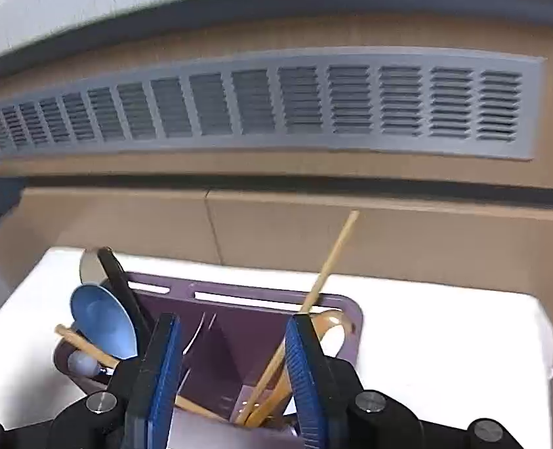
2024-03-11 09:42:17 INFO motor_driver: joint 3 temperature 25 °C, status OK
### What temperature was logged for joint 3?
25 °C

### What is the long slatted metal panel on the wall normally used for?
It lets air flow through for ventilation.

### What's the spatial distance between the purple holder located at (234, 368) and the grey vent grille located at (267, 105)?
205 millimeters

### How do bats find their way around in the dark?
Most bats use echolocation, making sounds and listening for the echoes.

### Estimate how far from the lens the blue spoon located at (103, 322) is.
253 millimeters

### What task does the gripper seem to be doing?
Handling utensils in a container

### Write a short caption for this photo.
Gripper reaching over a purple utensil holder

